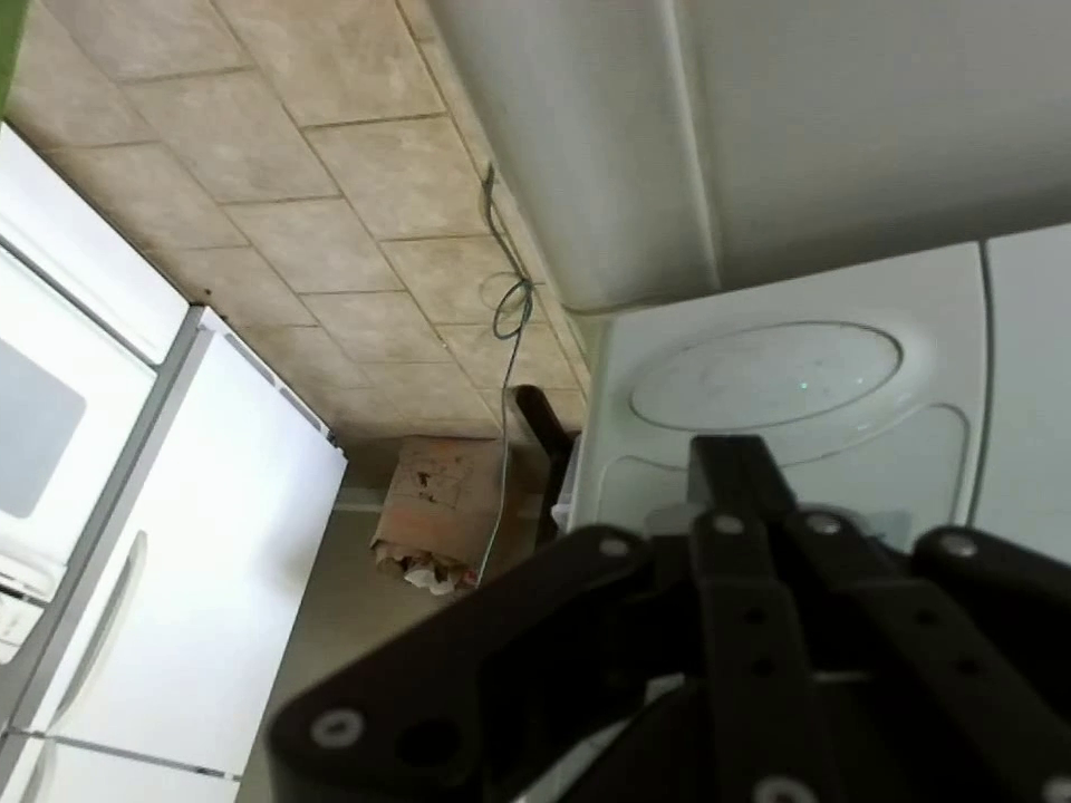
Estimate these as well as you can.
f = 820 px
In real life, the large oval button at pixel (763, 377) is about 6.3 cm long.
